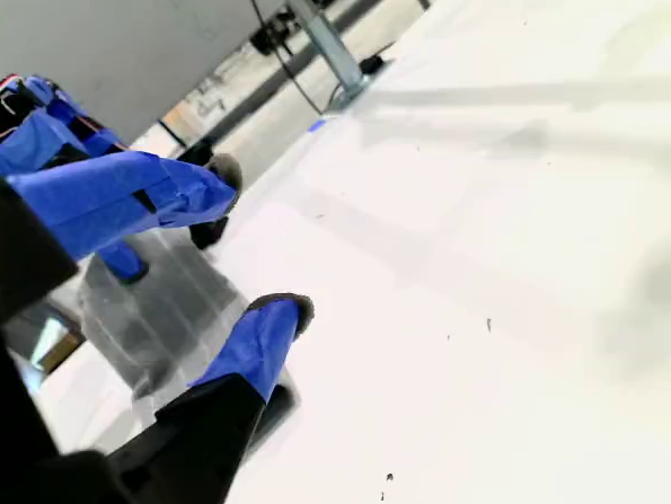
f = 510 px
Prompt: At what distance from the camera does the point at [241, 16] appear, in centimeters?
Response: 107.4

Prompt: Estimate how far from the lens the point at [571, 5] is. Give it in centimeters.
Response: 43.4

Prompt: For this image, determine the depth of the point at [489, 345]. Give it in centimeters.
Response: 23.9

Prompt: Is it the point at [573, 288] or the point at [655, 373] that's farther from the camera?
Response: point at [573, 288]

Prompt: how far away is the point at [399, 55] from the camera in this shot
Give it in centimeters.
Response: 63.4

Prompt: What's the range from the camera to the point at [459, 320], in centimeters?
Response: 26.2

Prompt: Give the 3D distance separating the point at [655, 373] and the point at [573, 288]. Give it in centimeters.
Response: 5.6

